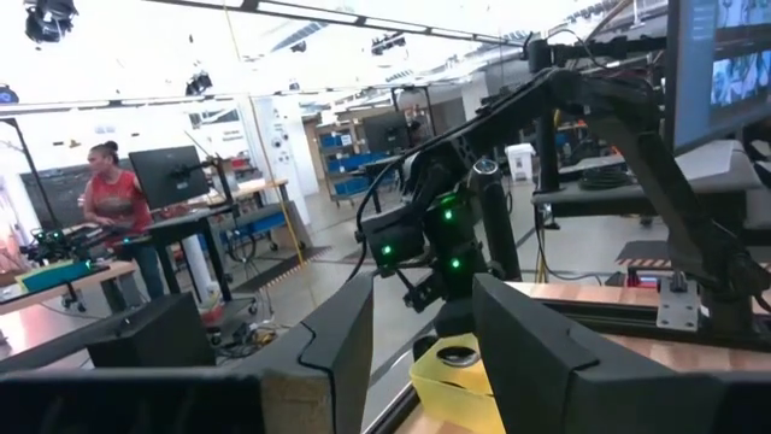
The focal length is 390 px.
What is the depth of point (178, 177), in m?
3.025
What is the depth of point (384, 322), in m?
2.794
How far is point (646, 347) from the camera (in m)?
0.574
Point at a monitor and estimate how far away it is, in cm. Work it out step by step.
Pixel: (166, 168)
Opposite edges: (161, 148), (179, 202)
Apparent size = √((179 − 161)² + (202 − 148)²) = 57 px
Real size ≈ 41.9 cm
Depth = focal length × real size ÷ apparent size = 390 × 41.9 ÷ 57 = 286.7 cm
